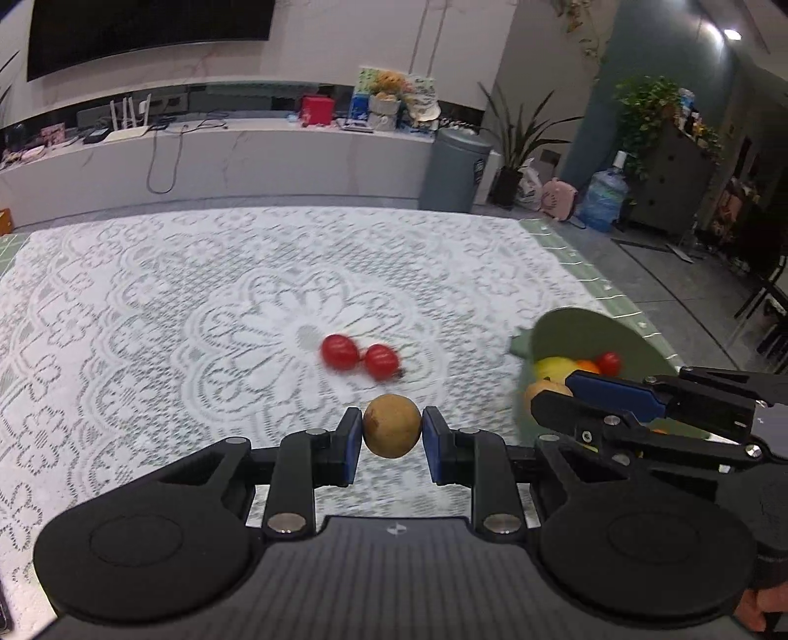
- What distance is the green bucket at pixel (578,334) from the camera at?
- It's 33.5 centimetres away.
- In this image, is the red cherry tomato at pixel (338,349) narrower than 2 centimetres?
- No
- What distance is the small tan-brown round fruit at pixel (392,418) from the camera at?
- Somewhere near 14.6 centimetres.
